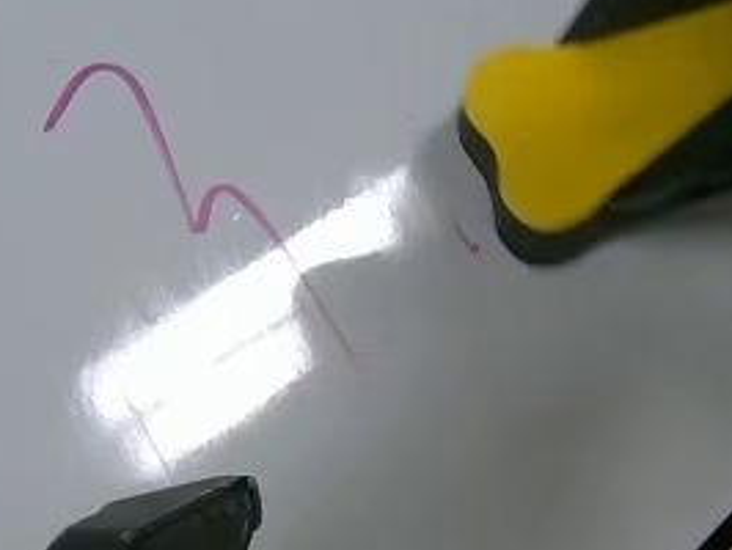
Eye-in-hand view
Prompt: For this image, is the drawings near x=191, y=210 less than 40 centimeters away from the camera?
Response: Yes

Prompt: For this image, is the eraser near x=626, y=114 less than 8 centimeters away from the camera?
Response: No

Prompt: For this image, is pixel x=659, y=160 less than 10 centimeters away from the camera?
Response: No

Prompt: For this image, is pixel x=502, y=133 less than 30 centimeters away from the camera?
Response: Yes

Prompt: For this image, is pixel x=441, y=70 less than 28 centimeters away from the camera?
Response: Yes

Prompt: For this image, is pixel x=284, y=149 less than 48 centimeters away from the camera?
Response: Yes

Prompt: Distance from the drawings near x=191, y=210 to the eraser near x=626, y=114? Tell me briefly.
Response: approx 7.5 centimeters

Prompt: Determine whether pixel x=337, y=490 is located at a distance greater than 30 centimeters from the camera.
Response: No

